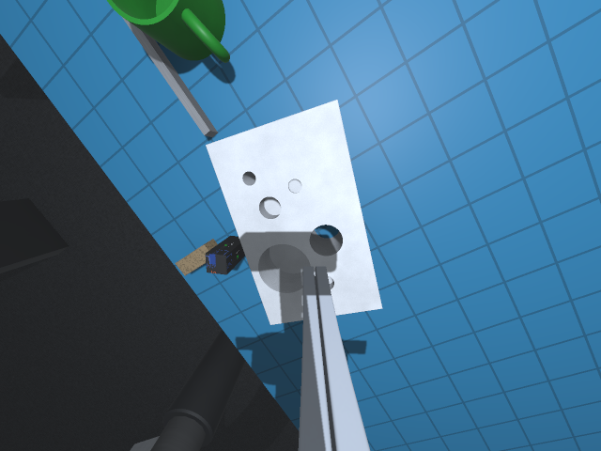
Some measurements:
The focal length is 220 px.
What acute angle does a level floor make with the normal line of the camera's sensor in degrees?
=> 73
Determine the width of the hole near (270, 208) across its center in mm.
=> 21
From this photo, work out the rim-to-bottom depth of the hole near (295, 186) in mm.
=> 3
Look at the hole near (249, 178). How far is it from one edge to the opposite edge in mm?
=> 13
